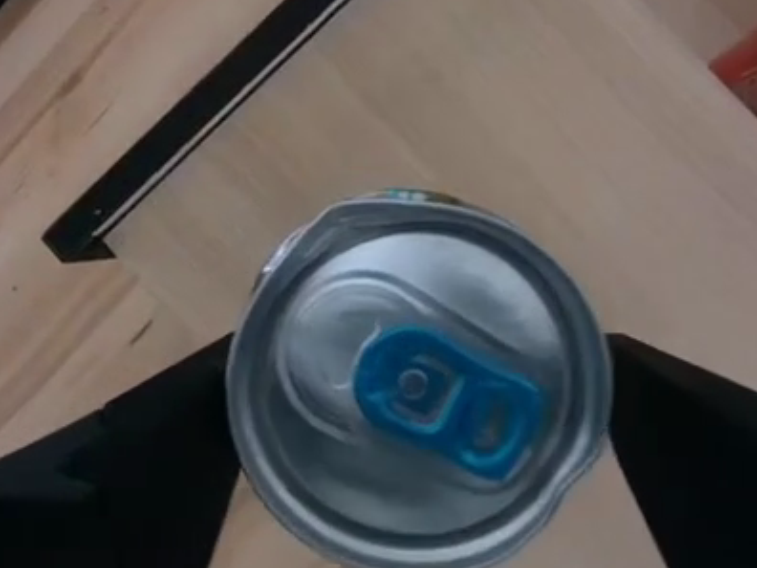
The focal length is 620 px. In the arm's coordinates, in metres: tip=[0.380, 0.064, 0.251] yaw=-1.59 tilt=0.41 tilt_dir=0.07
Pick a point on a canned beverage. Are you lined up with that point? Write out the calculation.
Canned beverage: pixel (419, 387)
Where the gripper would land: (432, 363)
Gap right in the picture ≈ -0.002 m
Gap up in the picture ≈ -0.001 m
Picture right, in the arm's axes = (cos(yaw), sin(yaw)) = (cos(-1.59), sin(-1.59)) = (-0.019, -1.000)
Picture up, in the arm's axes = (-sin(yaw), cos(yaw)) = (1.000, -0.019)
Move = gap right × picture right + gap up × picture up = -0.002 × (-0.019, -1.000) + (-0.001) × (1.000, -0.019) = (-0.001, 0.002) m
Target = tip + move = (0.380, 0.064) + (-0.001, 0.002) = (0.379, 0.066) m
Distance to move = √((-0.001)² + 0.002²) = 0.002 m
Lined up (within 0.02 m)? 0.002 < 0.02, so yes
